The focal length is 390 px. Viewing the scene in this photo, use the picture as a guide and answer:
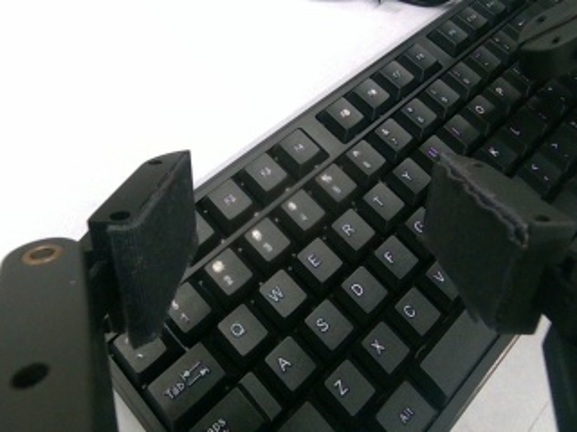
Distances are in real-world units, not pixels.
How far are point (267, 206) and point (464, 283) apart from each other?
0.277 feet

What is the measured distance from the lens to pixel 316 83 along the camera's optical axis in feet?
0.691

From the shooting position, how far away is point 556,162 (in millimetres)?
182

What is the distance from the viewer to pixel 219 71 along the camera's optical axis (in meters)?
0.207

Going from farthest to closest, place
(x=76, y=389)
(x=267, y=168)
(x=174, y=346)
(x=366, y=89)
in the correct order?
(x=366, y=89) > (x=267, y=168) > (x=174, y=346) > (x=76, y=389)

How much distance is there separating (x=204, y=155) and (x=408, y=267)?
0.340 ft

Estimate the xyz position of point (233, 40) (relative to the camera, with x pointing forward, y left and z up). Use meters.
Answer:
(0.217, 0.031, 0.098)

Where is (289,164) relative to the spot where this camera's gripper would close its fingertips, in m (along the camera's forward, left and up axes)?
(0.057, 0.003, 0.017)

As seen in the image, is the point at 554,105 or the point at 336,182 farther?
the point at 554,105

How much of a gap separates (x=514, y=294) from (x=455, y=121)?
0.123 m

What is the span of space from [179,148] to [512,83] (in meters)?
0.168

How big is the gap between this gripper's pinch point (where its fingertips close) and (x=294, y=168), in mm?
58

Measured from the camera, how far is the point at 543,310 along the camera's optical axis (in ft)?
0.249

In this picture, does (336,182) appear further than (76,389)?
Yes

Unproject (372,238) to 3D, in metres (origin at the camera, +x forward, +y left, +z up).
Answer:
(0.154, -0.033, -0.009)

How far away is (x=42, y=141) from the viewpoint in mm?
177

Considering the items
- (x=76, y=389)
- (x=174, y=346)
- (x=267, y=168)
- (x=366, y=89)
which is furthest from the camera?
(x=366, y=89)

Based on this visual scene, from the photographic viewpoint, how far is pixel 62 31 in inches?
8.12

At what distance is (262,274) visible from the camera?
145mm

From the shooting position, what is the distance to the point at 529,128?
0.186 meters

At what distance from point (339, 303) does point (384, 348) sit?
2.2 centimetres

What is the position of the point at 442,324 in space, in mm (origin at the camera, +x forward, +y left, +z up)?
(151, -59, -42)

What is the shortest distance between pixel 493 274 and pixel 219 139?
0.140m

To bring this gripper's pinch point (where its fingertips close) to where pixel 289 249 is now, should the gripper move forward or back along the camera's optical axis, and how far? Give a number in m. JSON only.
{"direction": "forward", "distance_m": 0.041}

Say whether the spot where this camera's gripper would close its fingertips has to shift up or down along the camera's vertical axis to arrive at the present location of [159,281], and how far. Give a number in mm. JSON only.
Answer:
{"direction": "down", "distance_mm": 20}

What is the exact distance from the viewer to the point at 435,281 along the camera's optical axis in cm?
14.9
